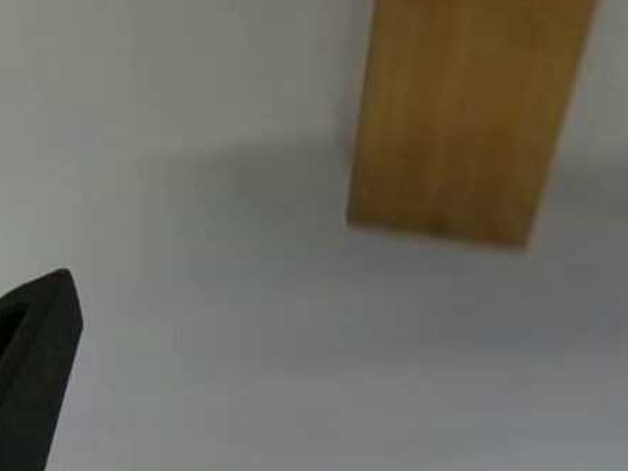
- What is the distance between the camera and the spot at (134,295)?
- About 20.6 centimetres.
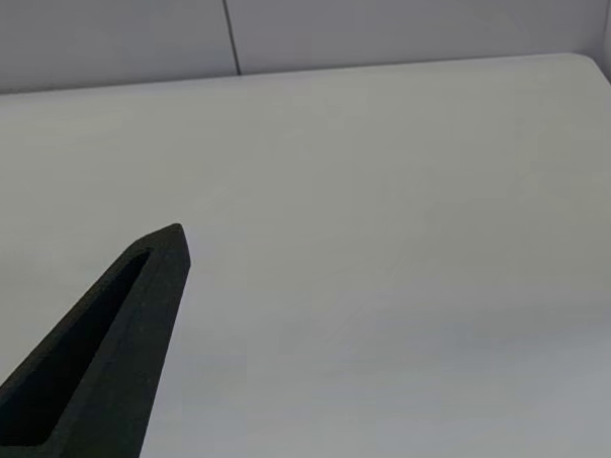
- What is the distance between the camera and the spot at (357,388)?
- About 34.1 centimetres.
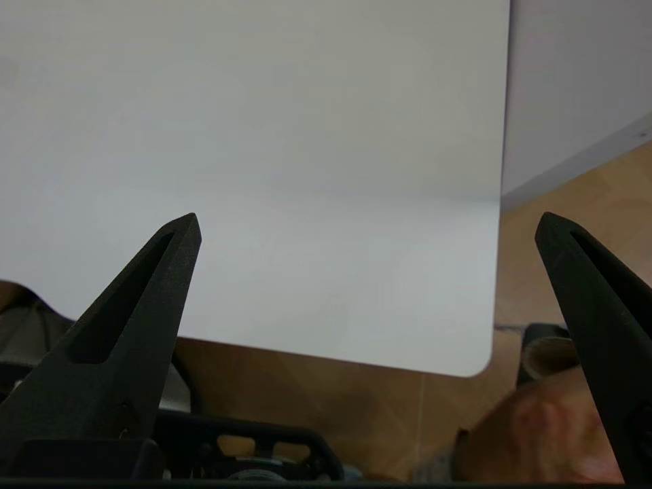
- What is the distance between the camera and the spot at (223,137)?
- About 43.6 centimetres.
